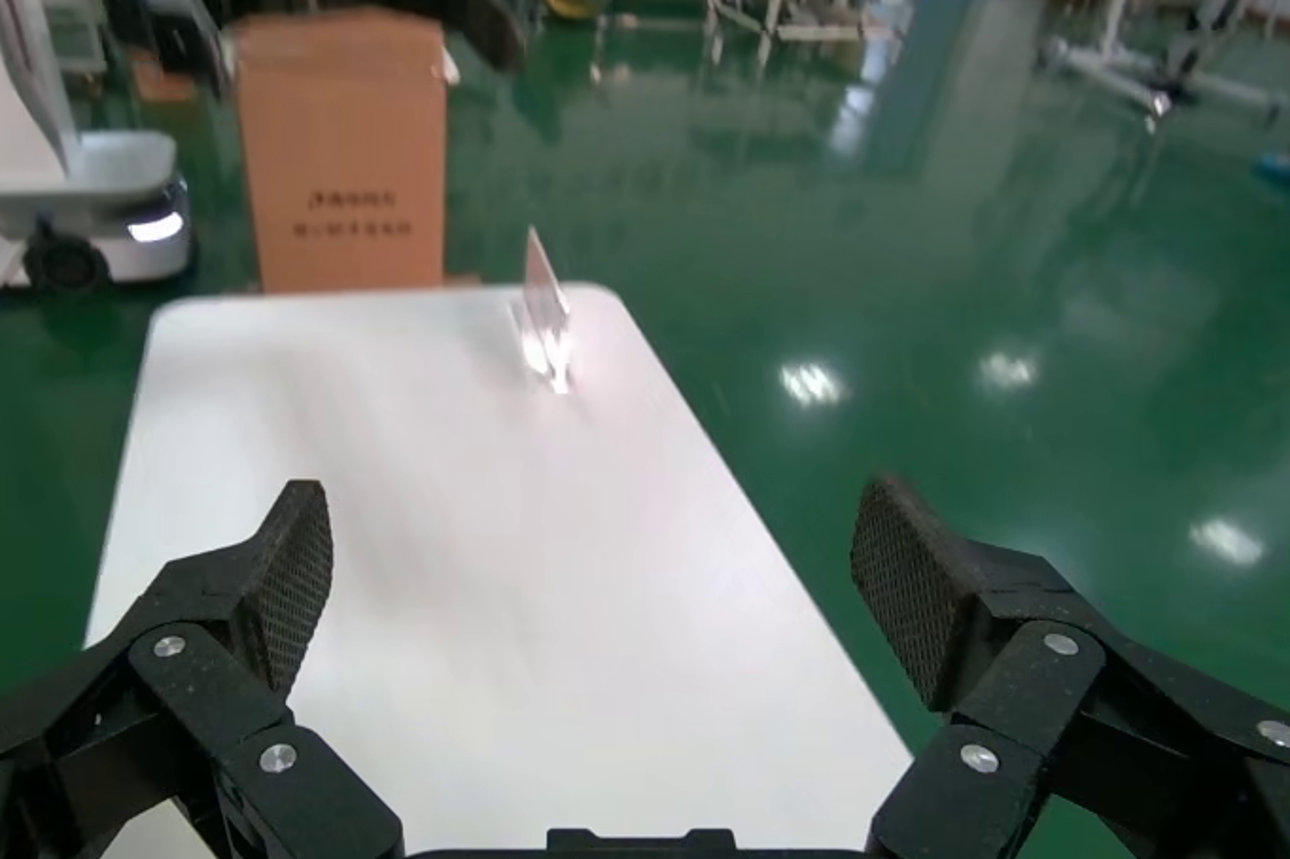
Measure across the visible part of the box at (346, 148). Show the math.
Real span ~ 35.7 cm
Edge pixels: (245, 153), (445, 145)
Span in pixels = sqrt((445 - 245)**2 + (153 - 145)**2) = 200 px
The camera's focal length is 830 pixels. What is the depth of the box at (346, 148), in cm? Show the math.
Distance = focal length * real span / span in pixels = 830 * 35.7 / 200 = 148.2 cm
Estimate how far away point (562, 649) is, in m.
0.604
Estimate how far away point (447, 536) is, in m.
0.685
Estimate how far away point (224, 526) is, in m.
0.692
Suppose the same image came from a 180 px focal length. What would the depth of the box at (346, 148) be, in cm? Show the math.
Distance = focal length * real span / span in pixels = 180 * 35.7 / 200 = 32.1 cm
